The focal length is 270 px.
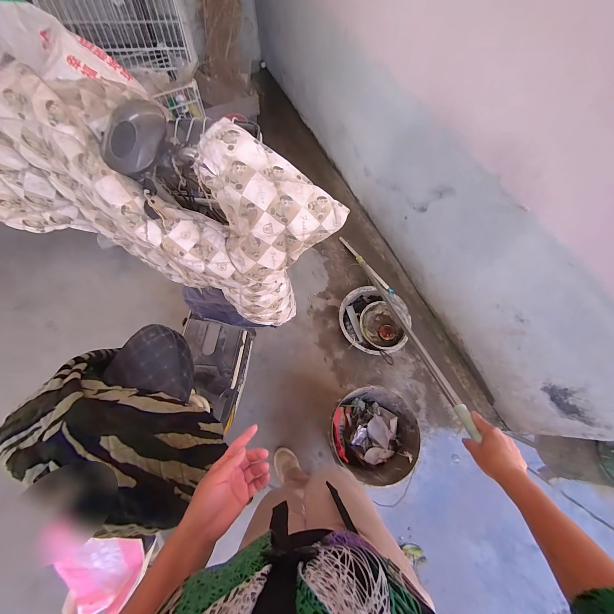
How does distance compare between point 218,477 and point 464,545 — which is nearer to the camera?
point 218,477

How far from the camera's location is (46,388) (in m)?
0.489

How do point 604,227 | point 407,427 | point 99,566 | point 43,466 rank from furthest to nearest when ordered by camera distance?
1. point 407,427
2. point 604,227
3. point 99,566
4. point 43,466

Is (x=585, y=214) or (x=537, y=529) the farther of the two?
(x=585, y=214)

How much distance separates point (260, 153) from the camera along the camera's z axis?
1.584 ft

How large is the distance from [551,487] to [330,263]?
155.3 cm

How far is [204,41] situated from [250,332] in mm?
1735

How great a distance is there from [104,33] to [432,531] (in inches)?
106.54

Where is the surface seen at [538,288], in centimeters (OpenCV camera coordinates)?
(75.2, -6.0, 86.2)

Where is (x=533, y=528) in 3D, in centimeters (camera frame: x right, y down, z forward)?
(29.9, 29.2, 35.0)

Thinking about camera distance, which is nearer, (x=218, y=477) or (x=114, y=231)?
(x=218, y=477)

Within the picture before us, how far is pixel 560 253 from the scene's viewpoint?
0.770 meters

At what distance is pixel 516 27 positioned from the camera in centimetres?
74.2

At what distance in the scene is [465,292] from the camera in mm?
1158

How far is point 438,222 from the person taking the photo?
3.703ft

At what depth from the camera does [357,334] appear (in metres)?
1.337

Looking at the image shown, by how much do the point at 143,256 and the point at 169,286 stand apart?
778mm

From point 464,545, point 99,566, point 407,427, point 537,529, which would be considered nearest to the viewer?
point 537,529

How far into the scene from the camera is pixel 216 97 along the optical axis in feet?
5.391

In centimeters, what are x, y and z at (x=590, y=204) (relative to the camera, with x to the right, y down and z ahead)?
(72.7, -26.3, 68.2)

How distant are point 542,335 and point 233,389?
1.112 metres

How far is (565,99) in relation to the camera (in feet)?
2.307

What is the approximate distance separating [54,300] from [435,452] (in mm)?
2011
